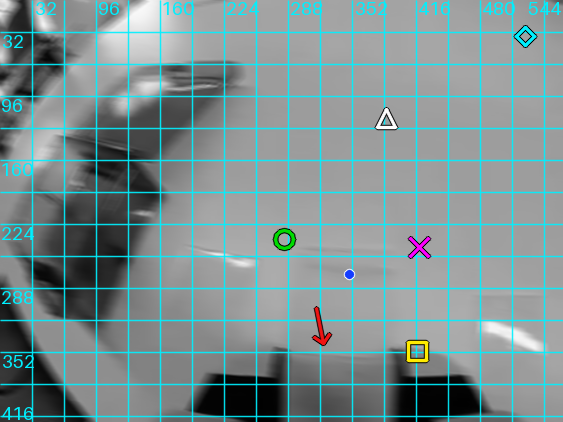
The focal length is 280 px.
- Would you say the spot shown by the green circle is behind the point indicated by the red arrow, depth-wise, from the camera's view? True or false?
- true
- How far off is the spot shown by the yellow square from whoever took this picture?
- about 89 mm
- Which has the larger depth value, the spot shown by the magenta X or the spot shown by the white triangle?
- the spot shown by the white triangle
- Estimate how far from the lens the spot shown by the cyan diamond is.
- about 233 mm
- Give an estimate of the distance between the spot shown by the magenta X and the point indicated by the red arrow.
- about 74 mm
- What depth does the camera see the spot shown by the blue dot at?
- about 143 mm
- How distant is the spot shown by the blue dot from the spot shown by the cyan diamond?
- about 444 mm
